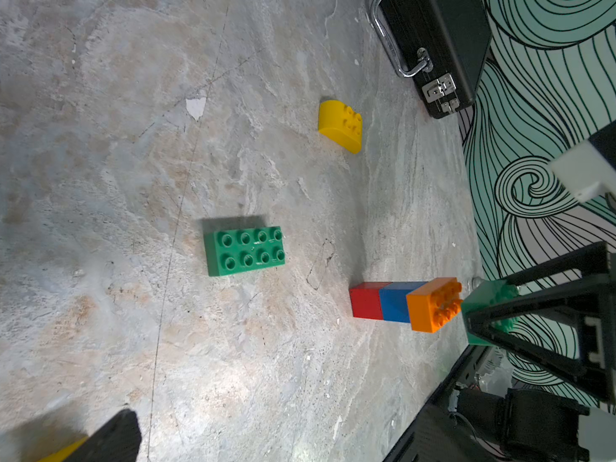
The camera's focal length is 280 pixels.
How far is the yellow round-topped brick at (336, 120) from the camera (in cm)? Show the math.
Real size ≈ 5.7 cm
Endpoints: (319, 110), (362, 137)
Apparent size = √((362 - 319)² + (137 - 110)²) = 51 px
Distance = focal length · real size / apparent size = 280 · 5.7 / 51 = 31.3 cm
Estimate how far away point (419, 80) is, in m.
0.448
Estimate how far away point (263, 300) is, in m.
0.255
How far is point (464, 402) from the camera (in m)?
0.433
